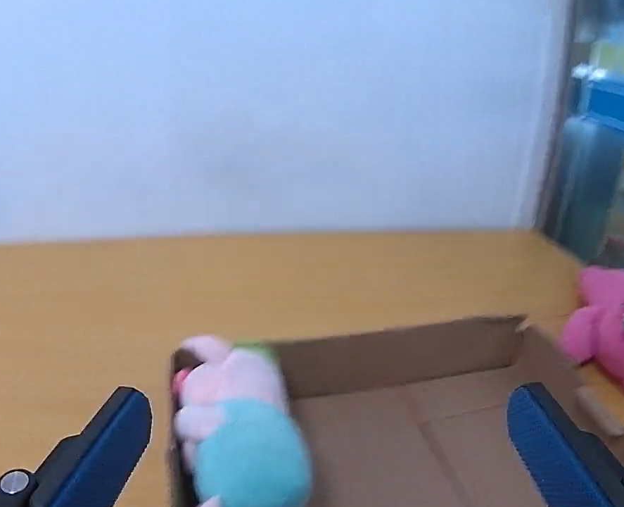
The z-distance from the camera to pixel (x=200, y=493) is 27 cm.
Looking at pixel (x=580, y=169) and pixel (x=236, y=484), the one further back is pixel (x=580, y=169).
Seen from the camera, pixel (x=43, y=322) lies at a depth of 55 cm.
The camera depth at pixel (x=147, y=71) is 72 cm.
From where the picture was taken, pixel (x=15, y=20) is about 59 cm away.
Pixel (x=252, y=34) has a depth from the camera of 73 cm.
